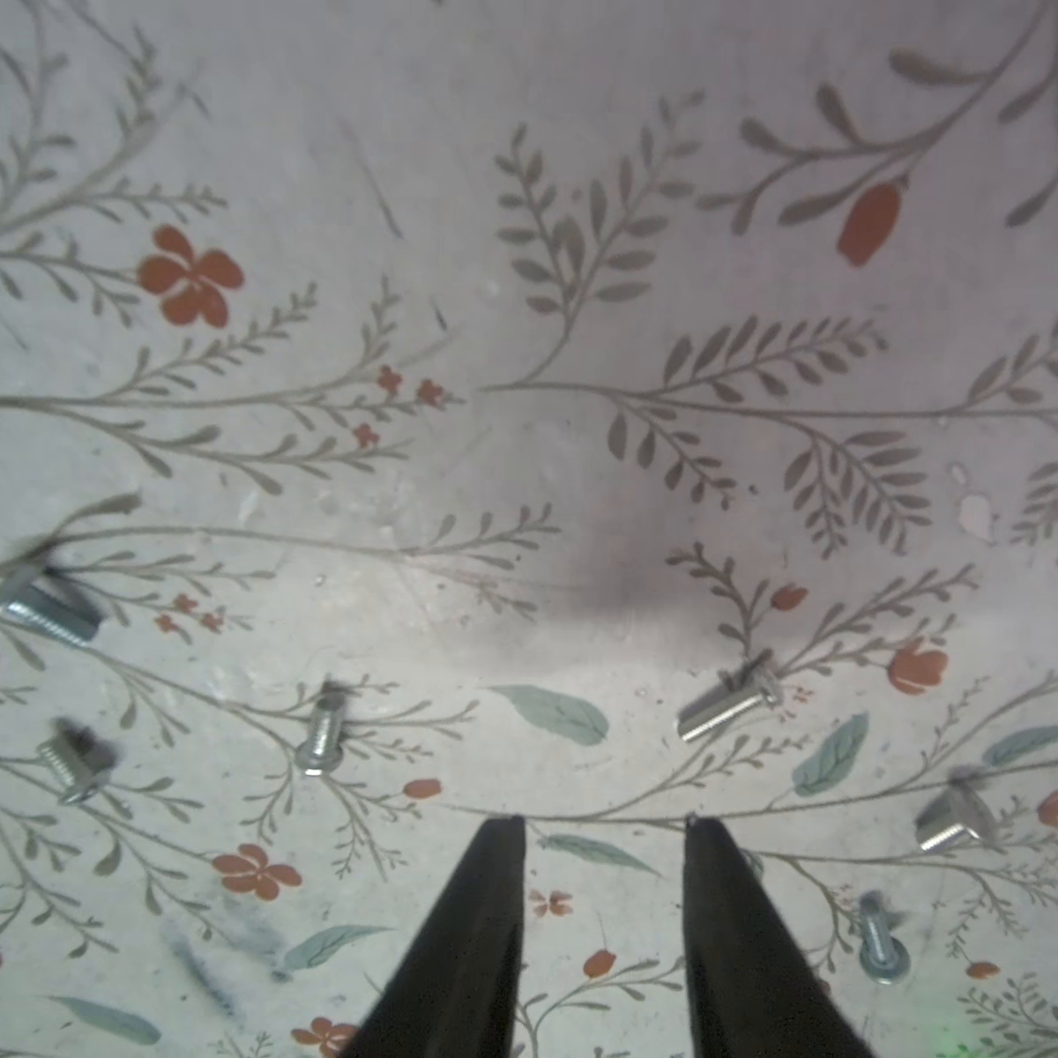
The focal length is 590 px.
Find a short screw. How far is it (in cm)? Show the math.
Location: (70, 769)
Edges: (49, 738), (85, 799)
Size in the image = √((85 − 49)² + (799 − 738)²) = 71 px
True size ≈ 1.3 cm
Distance from the camera = focal length × true size / size in the image = 590 × 1.3 / 71 = 10.8 cm
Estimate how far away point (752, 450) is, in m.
0.102
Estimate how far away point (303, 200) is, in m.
0.086
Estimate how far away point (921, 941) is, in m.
0.155
